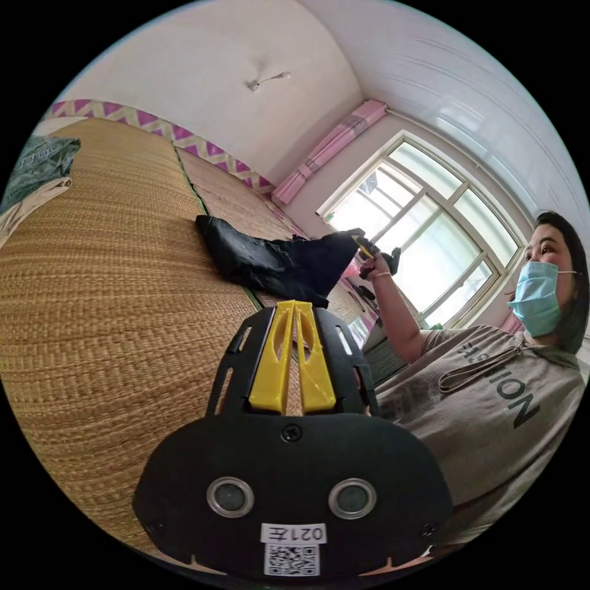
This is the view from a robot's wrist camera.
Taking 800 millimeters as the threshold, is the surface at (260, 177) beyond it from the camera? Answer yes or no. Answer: yes
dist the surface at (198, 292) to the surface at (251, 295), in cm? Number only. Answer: 13.5
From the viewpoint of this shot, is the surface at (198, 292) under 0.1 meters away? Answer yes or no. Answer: no
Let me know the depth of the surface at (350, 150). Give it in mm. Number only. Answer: 1715
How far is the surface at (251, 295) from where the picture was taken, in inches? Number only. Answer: 15.6
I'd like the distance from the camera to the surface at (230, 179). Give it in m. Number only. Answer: 1.387
